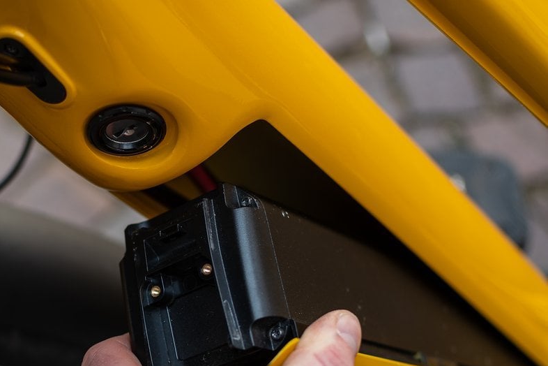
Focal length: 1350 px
**Question:** Report the depth value at the paving stone at (x=438, y=84).
**Answer:** Approx. 138.4 centimetres

**Question:** is the point at (x=161, y=96) closer than 50 centimetres to the camera
(yes/no)
**Answer:** No

**Question:** How far away from the viewer does the point at (x=137, y=269) sit?
**Answer:** Approx. 68.8 centimetres

**Question:** Tell me how far into the scene the point at (x=44, y=40) sits, measured from the camera.
**Answer:** Approx. 60.1 centimetres

**Question:** How far into the scene is the point at (x=150, y=86), counting from the camera?
**Answer:** Approx. 62.2 centimetres

